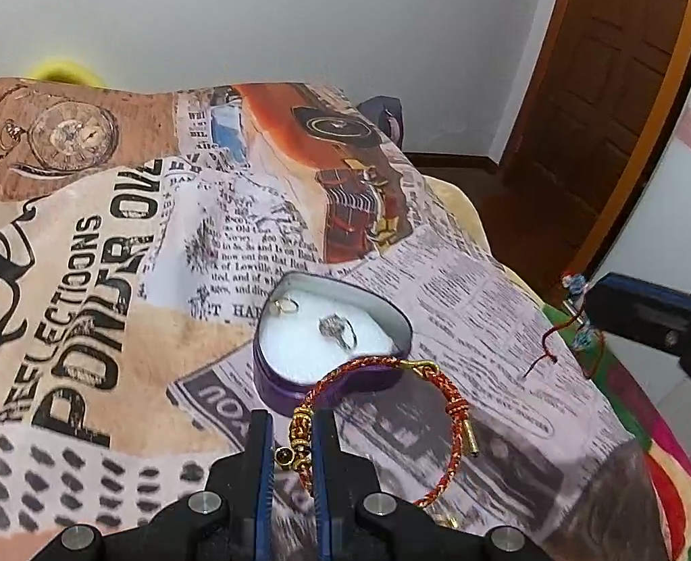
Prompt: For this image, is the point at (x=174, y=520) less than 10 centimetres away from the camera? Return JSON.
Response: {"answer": true}

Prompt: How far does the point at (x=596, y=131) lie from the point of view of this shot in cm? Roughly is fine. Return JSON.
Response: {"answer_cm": 154}

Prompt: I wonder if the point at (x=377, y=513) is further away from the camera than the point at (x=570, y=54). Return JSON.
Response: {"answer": false}

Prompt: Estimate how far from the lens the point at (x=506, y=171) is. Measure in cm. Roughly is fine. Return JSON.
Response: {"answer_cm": 209}

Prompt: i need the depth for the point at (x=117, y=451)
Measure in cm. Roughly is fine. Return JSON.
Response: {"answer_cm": 16}

